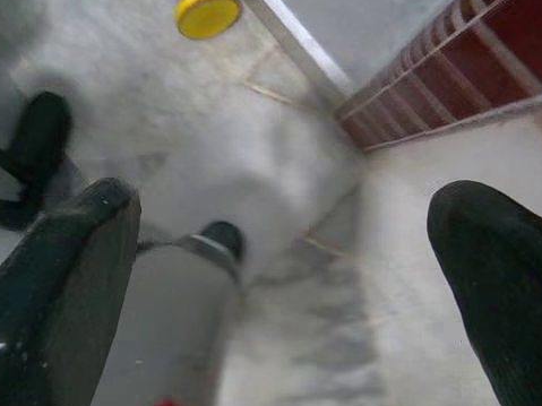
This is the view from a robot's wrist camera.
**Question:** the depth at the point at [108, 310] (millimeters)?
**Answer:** 85 millimeters

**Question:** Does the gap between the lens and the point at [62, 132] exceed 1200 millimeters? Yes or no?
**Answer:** No

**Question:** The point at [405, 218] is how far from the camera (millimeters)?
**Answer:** 634 millimeters

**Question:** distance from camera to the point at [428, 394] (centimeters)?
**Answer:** 65.1 centimeters

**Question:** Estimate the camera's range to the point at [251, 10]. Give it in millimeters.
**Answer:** 608 millimeters

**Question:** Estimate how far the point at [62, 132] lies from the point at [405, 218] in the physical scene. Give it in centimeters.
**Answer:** 48.1 centimeters

